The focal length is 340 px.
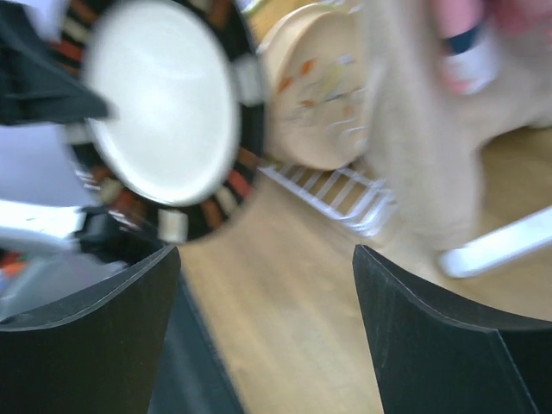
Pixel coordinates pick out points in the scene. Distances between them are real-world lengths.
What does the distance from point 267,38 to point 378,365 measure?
386 millimetres

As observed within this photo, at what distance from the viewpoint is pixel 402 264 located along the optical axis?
0.422 metres

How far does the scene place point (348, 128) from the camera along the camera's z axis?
18.88 inches

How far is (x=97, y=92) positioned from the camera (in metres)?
0.298

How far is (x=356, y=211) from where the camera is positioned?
1.578 ft

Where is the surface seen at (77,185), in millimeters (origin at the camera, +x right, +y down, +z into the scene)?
(-494, -59, 825)

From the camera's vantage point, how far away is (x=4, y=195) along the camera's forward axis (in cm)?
74.5

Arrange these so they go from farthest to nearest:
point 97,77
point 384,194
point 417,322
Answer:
point 384,194
point 97,77
point 417,322

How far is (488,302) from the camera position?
35.9 centimetres

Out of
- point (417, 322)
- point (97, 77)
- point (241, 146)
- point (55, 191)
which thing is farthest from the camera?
point (55, 191)

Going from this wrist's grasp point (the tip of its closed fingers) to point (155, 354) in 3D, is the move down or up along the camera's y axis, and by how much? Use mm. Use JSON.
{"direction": "down", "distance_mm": 32}

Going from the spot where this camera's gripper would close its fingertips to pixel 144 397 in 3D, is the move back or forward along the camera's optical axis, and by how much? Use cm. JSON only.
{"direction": "back", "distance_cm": 4.0}

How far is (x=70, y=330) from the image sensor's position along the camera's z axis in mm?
71

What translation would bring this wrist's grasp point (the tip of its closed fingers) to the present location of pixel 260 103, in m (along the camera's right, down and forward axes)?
(-0.005, -0.085, 0.063)

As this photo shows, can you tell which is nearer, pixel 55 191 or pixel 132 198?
pixel 132 198

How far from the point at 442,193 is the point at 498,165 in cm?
23.6

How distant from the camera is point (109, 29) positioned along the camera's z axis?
269 millimetres

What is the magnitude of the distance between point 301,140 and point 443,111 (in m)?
0.255

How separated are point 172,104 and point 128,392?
0.227 metres

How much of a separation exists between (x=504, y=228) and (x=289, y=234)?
0.925ft

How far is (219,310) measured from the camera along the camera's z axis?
53.2cm

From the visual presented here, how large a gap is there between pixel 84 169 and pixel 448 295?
1.031 ft

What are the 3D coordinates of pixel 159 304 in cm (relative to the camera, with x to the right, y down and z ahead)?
(-4.3, 3.4, 12.1)

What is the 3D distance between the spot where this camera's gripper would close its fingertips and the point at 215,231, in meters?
0.117

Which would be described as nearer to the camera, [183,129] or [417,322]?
[417,322]

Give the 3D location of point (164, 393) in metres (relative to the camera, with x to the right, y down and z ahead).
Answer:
(-0.175, 0.283, 0.514)

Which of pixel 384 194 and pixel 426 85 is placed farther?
pixel 384 194
